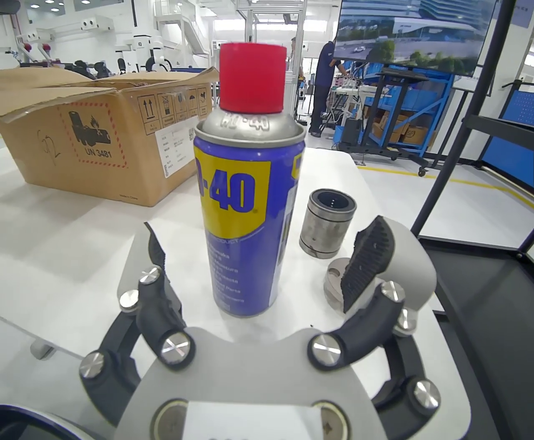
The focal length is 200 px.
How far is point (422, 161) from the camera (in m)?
2.141
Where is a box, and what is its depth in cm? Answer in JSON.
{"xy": [115, 138], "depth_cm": 25.1}
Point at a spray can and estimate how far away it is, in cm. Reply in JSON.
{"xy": [249, 147], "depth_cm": 8.7}
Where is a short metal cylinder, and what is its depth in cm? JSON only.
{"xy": [331, 210], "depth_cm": 20.7}
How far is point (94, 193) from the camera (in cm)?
32.0
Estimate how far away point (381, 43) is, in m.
1.820
